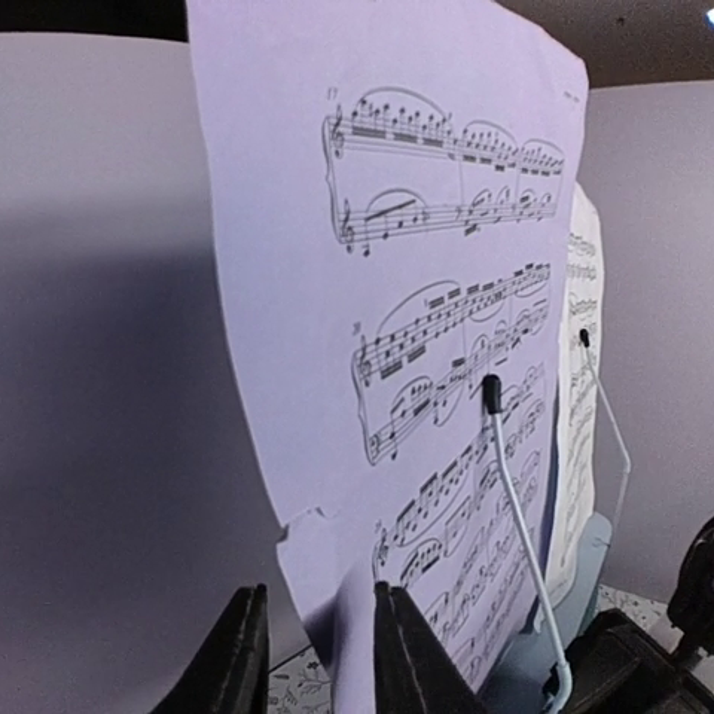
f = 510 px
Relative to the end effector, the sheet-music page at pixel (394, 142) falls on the right.
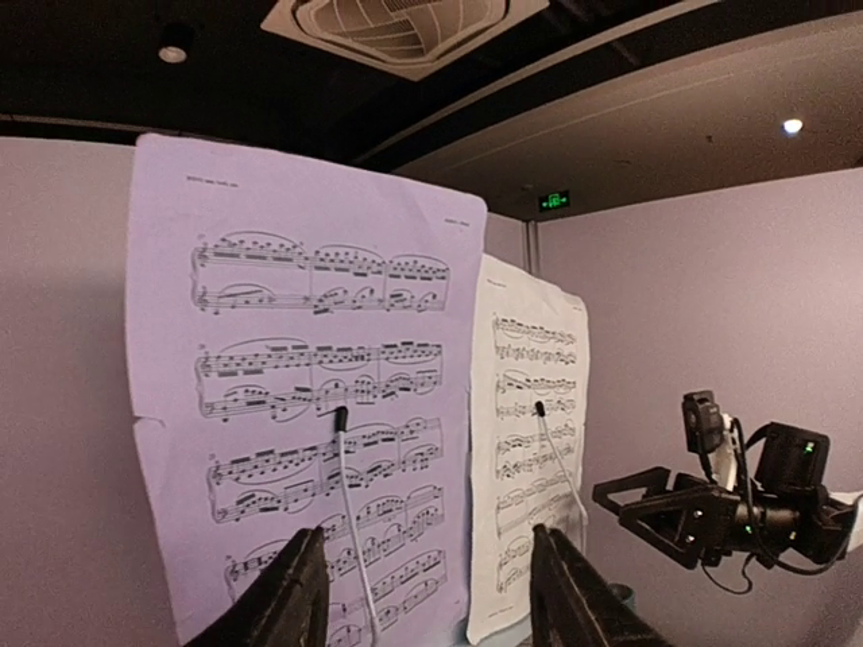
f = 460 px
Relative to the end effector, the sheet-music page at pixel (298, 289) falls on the left.
